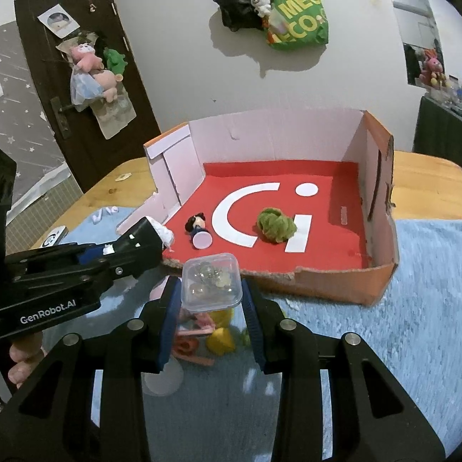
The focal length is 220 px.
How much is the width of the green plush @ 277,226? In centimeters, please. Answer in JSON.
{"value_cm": 4.1}
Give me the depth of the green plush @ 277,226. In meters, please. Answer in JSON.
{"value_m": 0.209}
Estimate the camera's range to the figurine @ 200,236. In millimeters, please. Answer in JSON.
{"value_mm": 236}
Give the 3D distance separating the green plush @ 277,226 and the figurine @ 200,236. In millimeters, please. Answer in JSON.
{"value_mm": 82}
